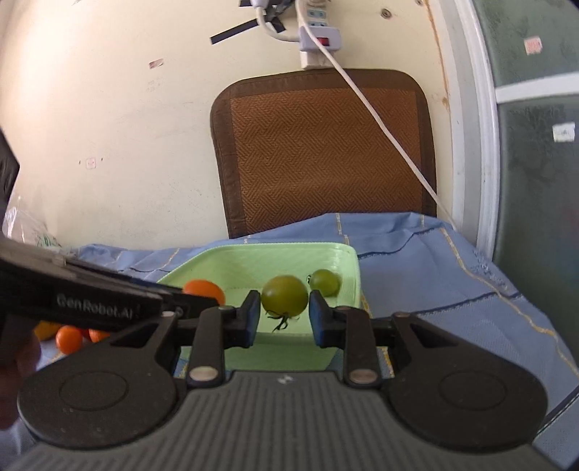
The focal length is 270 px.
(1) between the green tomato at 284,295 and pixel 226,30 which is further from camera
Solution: The more distant is pixel 226,30.
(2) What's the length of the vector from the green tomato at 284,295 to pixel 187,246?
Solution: Straight line: 0.426 m.
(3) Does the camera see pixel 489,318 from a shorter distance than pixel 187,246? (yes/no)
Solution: Yes.
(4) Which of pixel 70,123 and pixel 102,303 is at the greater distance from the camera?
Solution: My answer is pixel 70,123.
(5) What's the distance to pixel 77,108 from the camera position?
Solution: Pixel 77,108 sits about 0.445 m away.
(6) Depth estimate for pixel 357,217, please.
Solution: It's 0.448 m away.
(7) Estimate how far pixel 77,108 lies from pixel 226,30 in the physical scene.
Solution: My estimate is 0.387 m.
